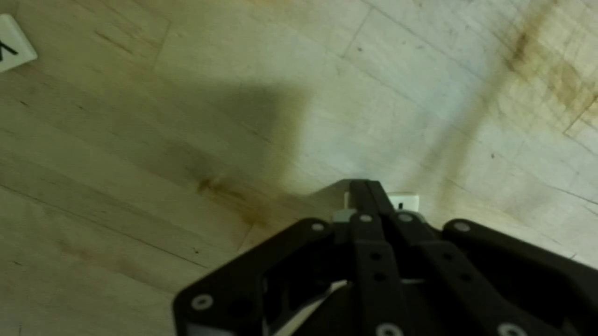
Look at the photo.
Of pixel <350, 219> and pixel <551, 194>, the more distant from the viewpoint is pixel <551, 194>.
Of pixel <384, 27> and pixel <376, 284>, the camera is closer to pixel <376, 284>.
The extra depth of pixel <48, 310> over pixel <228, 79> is 0.057 m.
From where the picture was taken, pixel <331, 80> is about 0.152 m away.
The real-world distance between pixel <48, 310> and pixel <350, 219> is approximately 0.202 m.
